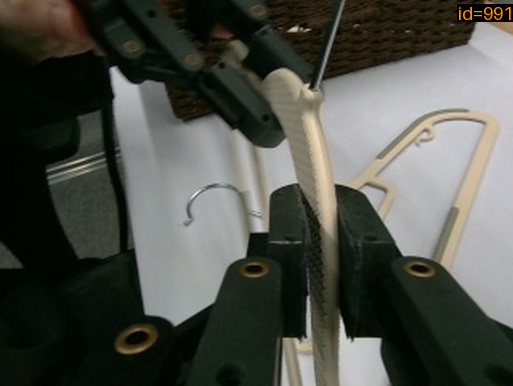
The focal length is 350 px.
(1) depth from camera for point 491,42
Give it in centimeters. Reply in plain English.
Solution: Maybe 41.3cm.
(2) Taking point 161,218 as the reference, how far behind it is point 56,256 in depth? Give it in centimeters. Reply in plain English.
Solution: 21.4cm, approximately.
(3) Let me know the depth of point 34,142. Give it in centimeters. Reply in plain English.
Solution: I'd say 39.2cm.
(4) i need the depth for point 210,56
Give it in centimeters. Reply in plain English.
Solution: 33.5cm or so.
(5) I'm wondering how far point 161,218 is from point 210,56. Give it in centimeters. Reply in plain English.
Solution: 15.8cm or so.
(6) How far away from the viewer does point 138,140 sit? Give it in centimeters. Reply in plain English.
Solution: Around 37.2cm.
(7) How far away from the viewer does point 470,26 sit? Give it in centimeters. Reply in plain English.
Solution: I'd estimate 39.6cm.
